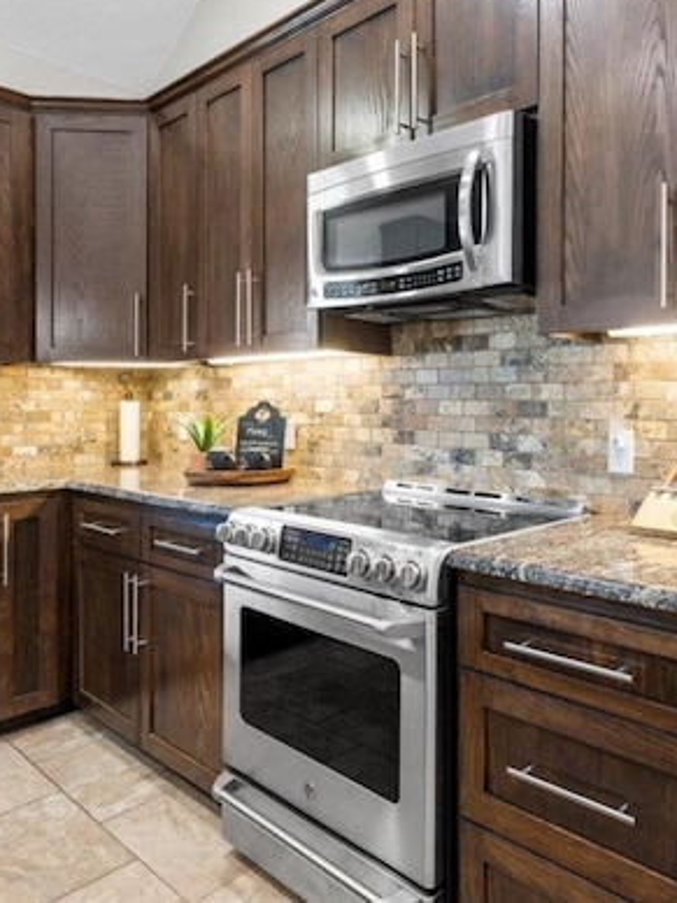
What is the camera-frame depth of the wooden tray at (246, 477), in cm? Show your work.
Opposite edges: (184, 478), (294, 476)
Real size across the line of sight ≈ 38.9 cm
Apparent size = √((294 − 184)² + (478 − 476)²) = 110 px
Focal length ≈ 760 px
Distance = focal length × real size / apparent size = 760 × 38.9 / 110 = 268.8 cm
